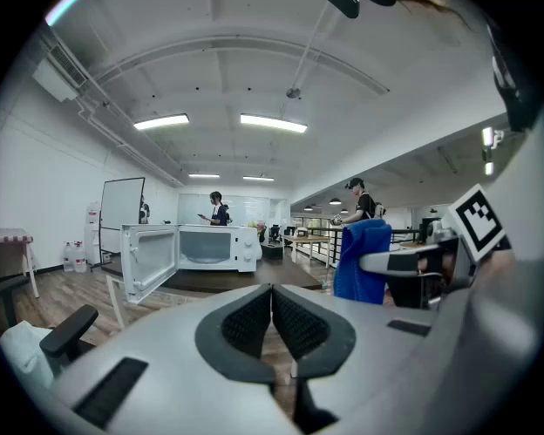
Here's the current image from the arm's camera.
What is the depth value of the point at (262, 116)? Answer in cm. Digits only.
201.5
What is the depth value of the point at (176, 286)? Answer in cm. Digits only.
45.7
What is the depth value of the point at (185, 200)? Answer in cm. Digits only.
552.8
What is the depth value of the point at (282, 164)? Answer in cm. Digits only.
561.2
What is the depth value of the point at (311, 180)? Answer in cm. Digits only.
459.3
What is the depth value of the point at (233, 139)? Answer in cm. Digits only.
394.4
